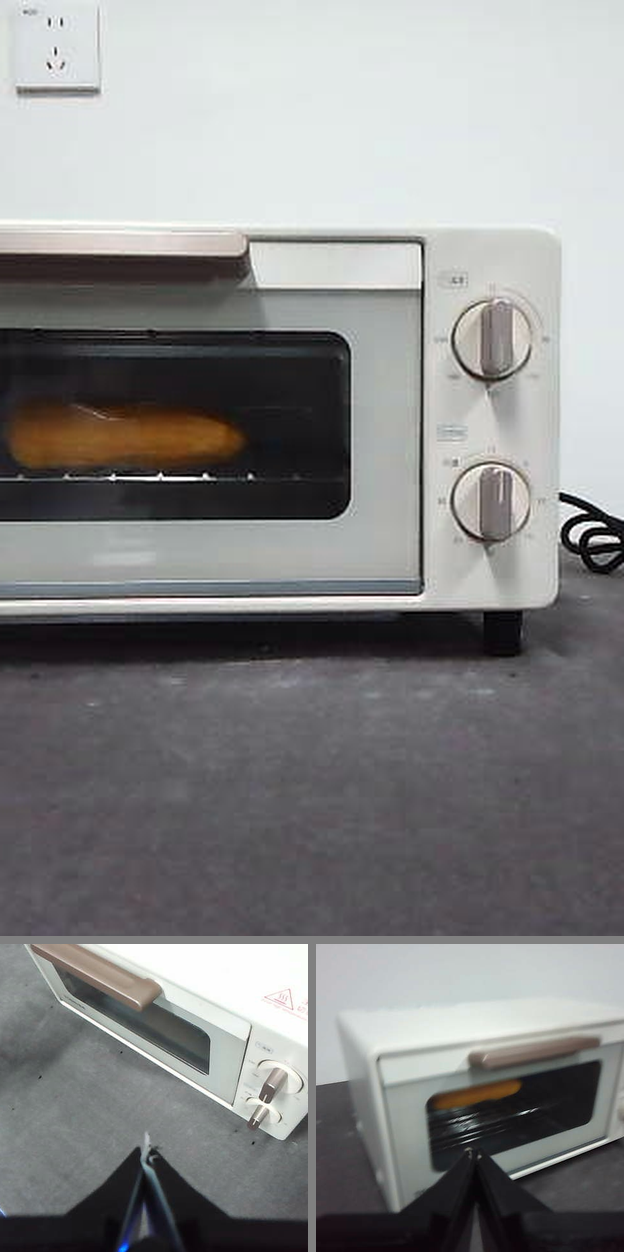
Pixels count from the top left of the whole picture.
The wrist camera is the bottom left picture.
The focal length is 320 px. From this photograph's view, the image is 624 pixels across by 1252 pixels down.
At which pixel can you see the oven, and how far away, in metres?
(212,1001), 0.233 metres

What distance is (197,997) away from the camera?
0.239 m

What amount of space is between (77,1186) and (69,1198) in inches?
0.60

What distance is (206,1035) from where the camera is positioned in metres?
0.278

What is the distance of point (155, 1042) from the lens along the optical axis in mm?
366

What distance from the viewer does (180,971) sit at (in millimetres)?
243

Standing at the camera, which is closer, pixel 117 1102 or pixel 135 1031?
pixel 135 1031

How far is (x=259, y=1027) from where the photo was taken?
223mm

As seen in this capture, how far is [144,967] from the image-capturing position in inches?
9.96

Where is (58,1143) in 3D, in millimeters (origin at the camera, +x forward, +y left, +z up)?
(414, 123, -60)

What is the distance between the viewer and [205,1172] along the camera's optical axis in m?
0.381

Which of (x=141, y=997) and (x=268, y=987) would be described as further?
(x=141, y=997)

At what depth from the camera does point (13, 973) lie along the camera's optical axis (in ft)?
1.768

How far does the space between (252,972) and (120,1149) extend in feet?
0.839

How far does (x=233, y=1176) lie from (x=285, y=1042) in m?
0.202

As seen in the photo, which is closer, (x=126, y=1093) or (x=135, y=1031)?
(x=135, y=1031)

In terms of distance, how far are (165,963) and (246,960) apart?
0.060m

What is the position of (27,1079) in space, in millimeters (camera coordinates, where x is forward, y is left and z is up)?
(457, 181, 26)
